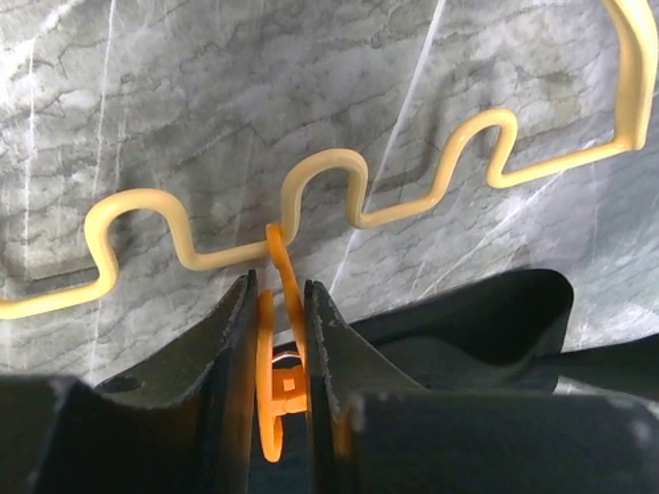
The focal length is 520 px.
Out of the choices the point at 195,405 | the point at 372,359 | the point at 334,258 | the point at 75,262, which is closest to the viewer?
the point at 195,405

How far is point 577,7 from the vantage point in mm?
153

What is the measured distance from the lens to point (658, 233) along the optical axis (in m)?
0.243

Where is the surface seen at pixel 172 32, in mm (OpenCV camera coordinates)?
(-35, -48, 112)

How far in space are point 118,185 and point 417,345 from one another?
5.04 inches

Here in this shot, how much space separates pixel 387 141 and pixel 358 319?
70 millimetres

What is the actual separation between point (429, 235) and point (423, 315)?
0.036m

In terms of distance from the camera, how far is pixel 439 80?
5.83 inches

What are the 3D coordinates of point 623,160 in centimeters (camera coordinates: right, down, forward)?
(11.3, -3.4, 20.3)

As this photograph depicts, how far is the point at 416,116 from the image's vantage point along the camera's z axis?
15.2cm

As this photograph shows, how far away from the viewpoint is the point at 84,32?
0.105 meters

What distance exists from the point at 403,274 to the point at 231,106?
91mm

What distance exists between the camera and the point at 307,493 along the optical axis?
23.4 centimetres

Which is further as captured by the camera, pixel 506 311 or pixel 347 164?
pixel 506 311

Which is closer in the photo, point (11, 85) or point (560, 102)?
point (11, 85)

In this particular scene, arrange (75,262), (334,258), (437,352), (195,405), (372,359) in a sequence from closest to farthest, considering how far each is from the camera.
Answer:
(195,405) < (372,359) < (75,262) < (334,258) < (437,352)

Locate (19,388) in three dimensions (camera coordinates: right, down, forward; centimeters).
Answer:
(-2.1, 0.9, 3.4)

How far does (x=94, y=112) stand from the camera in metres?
0.115

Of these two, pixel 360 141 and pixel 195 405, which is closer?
pixel 195 405

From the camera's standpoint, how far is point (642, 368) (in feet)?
0.550

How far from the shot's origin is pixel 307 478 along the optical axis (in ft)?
0.749

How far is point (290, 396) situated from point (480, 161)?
0.317 feet

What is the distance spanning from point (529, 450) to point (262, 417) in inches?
5.34
